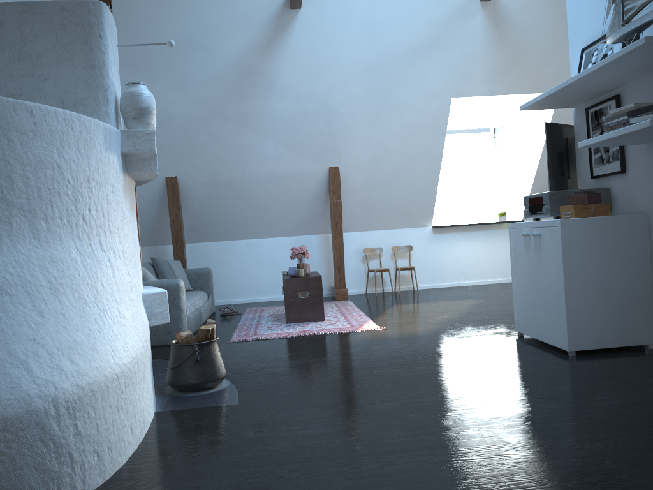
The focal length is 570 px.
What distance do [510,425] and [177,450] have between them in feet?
4.98

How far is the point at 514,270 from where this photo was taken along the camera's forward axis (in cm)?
457

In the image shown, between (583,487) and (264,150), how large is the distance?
6207 mm

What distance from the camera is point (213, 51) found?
658 centimetres

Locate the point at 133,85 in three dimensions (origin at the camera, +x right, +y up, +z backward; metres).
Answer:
(-1.11, 0.92, -3.24)

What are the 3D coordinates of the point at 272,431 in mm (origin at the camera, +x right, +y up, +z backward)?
(-259, -897, -2719)

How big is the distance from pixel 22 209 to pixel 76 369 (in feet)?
2.39

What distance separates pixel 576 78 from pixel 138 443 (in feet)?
11.2

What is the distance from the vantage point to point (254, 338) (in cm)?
528

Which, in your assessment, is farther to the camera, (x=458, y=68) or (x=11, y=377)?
(x=458, y=68)

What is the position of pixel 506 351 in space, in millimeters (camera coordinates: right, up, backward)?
(1290, -768, -4064)

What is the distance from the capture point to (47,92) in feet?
10.1

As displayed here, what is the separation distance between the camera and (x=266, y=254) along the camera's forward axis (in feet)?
28.0

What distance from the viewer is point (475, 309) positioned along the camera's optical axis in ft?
20.3

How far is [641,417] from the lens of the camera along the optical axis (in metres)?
2.56

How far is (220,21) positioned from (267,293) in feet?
12.9

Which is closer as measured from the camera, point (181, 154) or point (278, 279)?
point (181, 154)

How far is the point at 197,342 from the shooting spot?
11.9 feet

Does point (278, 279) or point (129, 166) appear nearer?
point (129, 166)

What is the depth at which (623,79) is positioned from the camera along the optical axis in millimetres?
3783

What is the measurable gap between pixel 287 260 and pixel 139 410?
5871 millimetres

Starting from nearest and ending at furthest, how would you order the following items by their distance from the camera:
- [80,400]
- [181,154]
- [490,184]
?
1. [80,400]
2. [181,154]
3. [490,184]

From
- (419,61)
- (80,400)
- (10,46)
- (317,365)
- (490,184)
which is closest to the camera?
(80,400)
